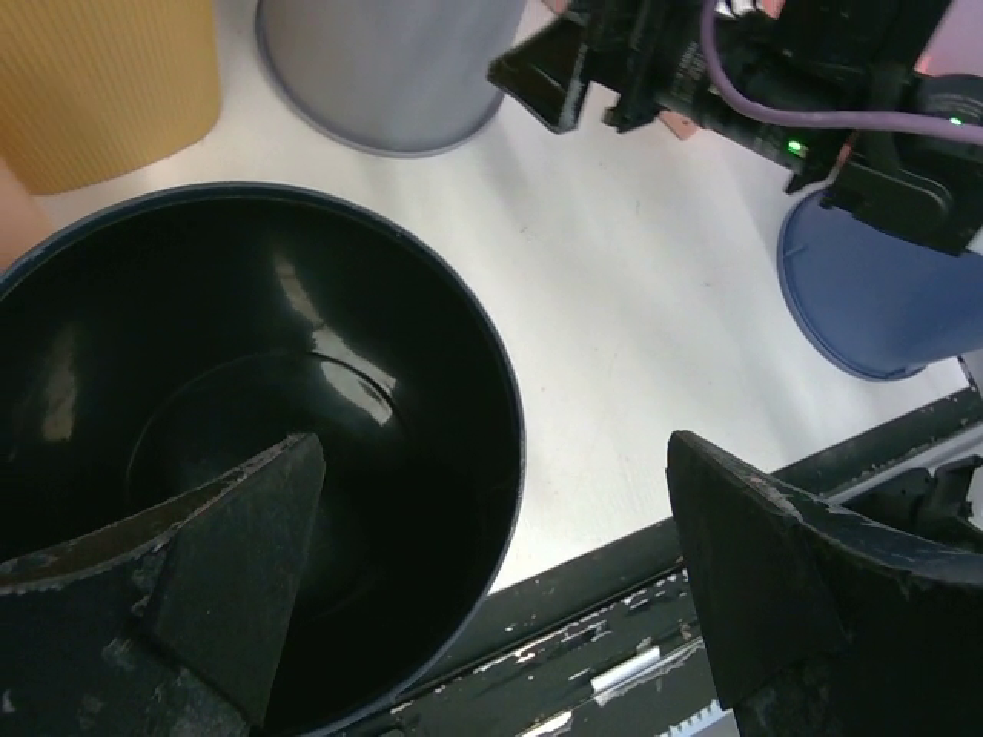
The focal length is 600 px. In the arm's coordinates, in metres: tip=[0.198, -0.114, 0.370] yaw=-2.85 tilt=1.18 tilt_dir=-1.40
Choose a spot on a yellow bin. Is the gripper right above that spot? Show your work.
Yellow bin: at (111, 88)
Spot straight below the gripper: (368, 514)
Error right in the image ~ -0.193 m
Error up in the image ~ 0.267 m
Image right, in the arm's axes = (cos(yaw), sin(yaw)) = (cos(-2.85), sin(-2.85)) = (-0.958, -0.287)
Image up, in the arm's axes = (-sin(yaw), cos(yaw)) = (0.287, -0.958)
Move = error right * image right + error up * image up = -0.193 * (-0.958, -0.287) + 0.267 * (0.287, -0.958) = (0.262, -0.200) m
Target = tip + move = (0.198, -0.114) + (0.262, -0.200) = (0.460, -0.314) m
Length of the move = sqrt(0.262**2 + (-0.200)**2) = 0.330 m
Lined up (within 0.02 m)? 0.330 >= 0.02, so no
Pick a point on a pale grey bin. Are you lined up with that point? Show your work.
Pale grey bin: at (384, 72)
Spot straight below the gripper: (368, 514)
Error right in the image ~ -0.016 m, ignoring height (the point only appears right of the landing spot because of the viewpoint)
Error up in the image ~ 0.340 m
Image right, in the arm's axes = (cos(yaw), sin(yaw)) = (cos(-2.85), sin(-2.85)) = (-0.958, -0.287)
Image up, in the arm's axes = (-sin(yaw), cos(yaw)) = (0.287, -0.958)
Move = error right * image right + error up * image up = -0.016 * (-0.958, -0.287) + 0.340 * (0.287, -0.958) = (0.113, -0.321) m
Target = tip + move = (0.198, -0.114) + (0.113, -0.321) = (0.311, -0.435) m
Length of the move = sqrt(0.113**2 + (-0.321)**2) = 0.340 m
Lined up (within 0.02 m)? 0.340 >= 0.02, so no
